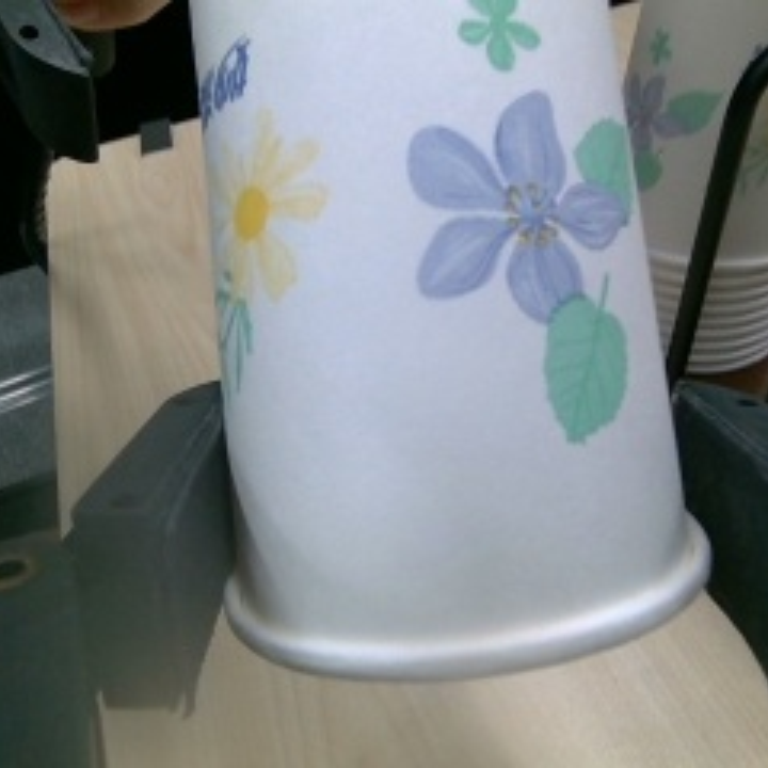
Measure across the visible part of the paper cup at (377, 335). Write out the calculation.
Real size: about 4.2 cm
Edges: (222, 345), (653, 320)
Apparent size = sqrt((653 - 222)^2 + (345 - 320)^2) = 432 px
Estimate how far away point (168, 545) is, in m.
0.060
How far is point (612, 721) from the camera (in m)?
0.172
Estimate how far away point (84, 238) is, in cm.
37.3
